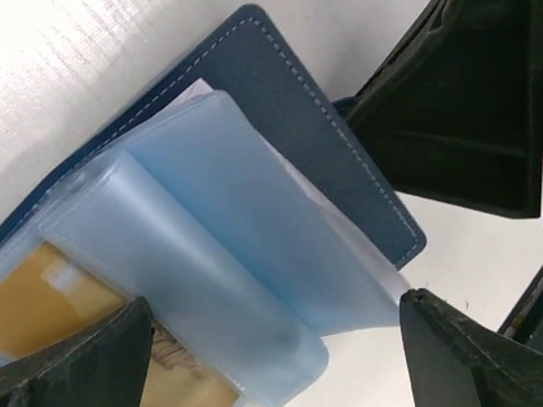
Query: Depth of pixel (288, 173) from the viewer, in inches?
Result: 5.5 in
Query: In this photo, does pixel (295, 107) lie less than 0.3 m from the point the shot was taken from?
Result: Yes
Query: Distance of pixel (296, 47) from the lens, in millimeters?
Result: 189 mm
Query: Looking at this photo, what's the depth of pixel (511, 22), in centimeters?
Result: 12.0 cm
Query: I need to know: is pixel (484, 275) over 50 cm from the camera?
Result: No
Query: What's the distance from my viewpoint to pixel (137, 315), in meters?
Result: 0.132 m
